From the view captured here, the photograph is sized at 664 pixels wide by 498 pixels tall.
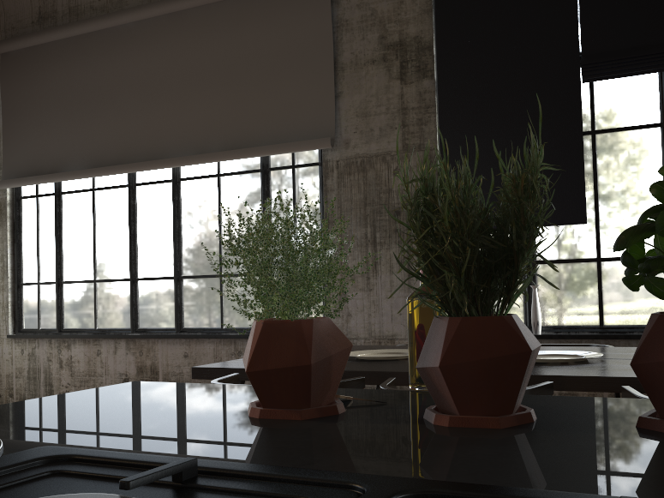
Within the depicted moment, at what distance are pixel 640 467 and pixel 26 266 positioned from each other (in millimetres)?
9329

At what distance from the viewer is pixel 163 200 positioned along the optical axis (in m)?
8.18

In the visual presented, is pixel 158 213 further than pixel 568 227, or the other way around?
pixel 158 213

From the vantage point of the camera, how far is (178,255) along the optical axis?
26.4 feet

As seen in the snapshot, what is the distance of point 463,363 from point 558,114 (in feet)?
19.0

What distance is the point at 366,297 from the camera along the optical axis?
273 inches

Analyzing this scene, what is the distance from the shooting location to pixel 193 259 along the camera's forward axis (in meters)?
7.97

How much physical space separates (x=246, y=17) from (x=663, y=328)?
24.0 ft

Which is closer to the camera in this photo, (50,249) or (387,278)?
(387,278)

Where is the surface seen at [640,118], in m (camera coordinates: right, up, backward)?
(2.45, 1.03, -6.02)

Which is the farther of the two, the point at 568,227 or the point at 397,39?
the point at 397,39

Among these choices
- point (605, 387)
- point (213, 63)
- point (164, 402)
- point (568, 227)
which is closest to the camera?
point (164, 402)

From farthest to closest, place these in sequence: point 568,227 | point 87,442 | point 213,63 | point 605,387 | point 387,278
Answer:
point 213,63 > point 387,278 > point 568,227 > point 605,387 > point 87,442

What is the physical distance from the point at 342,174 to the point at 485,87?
1.52 meters

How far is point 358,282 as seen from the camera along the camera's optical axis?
6977mm

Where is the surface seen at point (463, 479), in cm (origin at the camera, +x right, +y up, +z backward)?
(10, -18, -59)

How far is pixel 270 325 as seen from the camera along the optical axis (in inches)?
36.3

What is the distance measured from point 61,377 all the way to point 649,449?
28.6ft

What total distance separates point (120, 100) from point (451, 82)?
3744 mm

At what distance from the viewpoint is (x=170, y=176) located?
321 inches

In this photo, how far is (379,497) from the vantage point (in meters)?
0.52

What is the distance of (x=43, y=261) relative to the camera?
896 centimetres

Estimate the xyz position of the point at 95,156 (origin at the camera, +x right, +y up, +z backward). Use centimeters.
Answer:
(-262, 102, -845)
